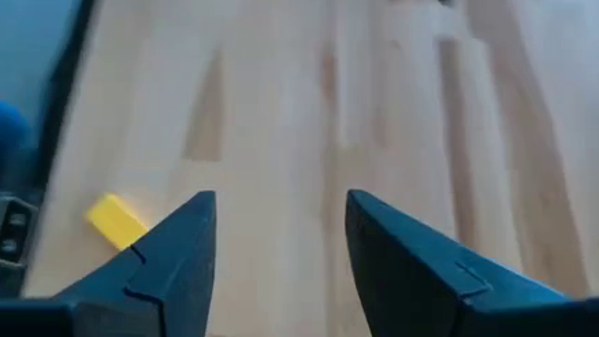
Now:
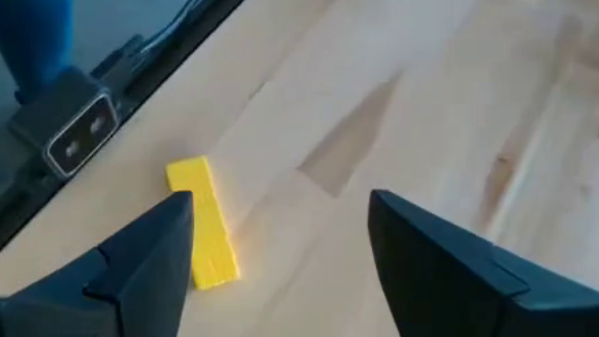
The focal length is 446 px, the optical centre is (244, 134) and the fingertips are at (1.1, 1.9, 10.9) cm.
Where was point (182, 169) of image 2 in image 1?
[99, 211]
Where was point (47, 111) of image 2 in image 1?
out of view
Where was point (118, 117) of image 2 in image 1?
[35, 205]
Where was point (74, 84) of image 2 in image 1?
out of view
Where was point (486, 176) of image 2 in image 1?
[318, 82]
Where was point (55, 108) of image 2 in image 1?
out of view
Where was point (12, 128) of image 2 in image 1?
out of view
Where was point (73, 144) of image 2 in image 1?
[9, 242]
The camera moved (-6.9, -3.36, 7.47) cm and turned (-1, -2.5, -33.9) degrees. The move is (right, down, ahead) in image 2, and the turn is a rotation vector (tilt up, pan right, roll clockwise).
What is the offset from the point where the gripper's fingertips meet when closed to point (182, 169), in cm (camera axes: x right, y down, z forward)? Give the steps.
Same point in image 1: (99, 211)
Lens distortion: small
With the camera's turn undone = (99, 211) rotated by (1, 2.5, 33.9) degrees = (104, 116)
Disparity in x = 104 - 182 = -78 px
Pixels from centre = 104 - 244 = -140 px
Depth = (focal length · move right - pixels from centre · move ahead) / disparity = (446 · (-6.9) - (-140) · 7.47) / (-78) = (-3077.4 - (-1045.8)) / (-78) = -2031.6 / (-78) = 26.0 cm
Right of the camera = (x - centre x) · depth / focal length = (182 - 244) · 26.0 / 446 = -3.6 cm
Down from the camera = (y - centre y) · depth / focal length = (169 - 134) · 26.0 / 446 = 2.0 cm
From the fingertips = (right, down, depth) - fingertips = (-3.6, 2.0, 26.0) - (1.1, 1.9, 10.9) = (-4.7, 0.1, 15.1) cm
Would the fingertips close on that exact spot? no
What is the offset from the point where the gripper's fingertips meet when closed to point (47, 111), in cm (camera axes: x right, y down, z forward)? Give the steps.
Same point in image 1: out of view, so can't triangulate
Depth by eye ≈ 21.1 cm
Right of the camera = (x - centre x) · depth / focal length = (47 - 244) · 21.1 / 446 = -9.3 cm
Down from the camera = (y - centre y) · depth / focal length = (111 - 134) · 21.1 / 446 = -1.1 cm
From the fingertips = (right, down, depth) - fingertips = (-9.3, -1.1, 21.1) - (1.1, 1.9, 10.9) = (-10.4, -3.0, 10.2) cm
Would the fingertips close on that exact spot? no
